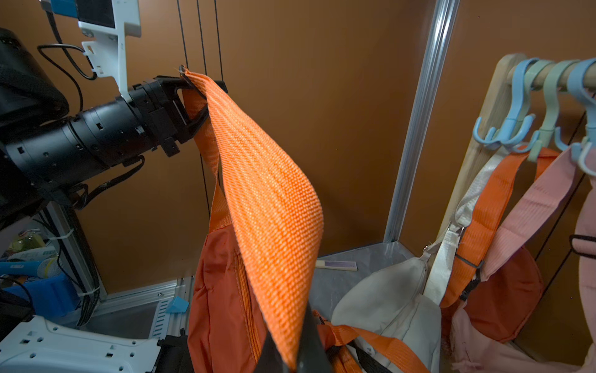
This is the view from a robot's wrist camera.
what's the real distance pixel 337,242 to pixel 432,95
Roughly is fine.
22 in
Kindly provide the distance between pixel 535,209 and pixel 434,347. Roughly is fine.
10 in
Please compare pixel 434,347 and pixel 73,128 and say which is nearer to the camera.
pixel 73,128
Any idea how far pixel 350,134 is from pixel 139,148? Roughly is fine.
22 in
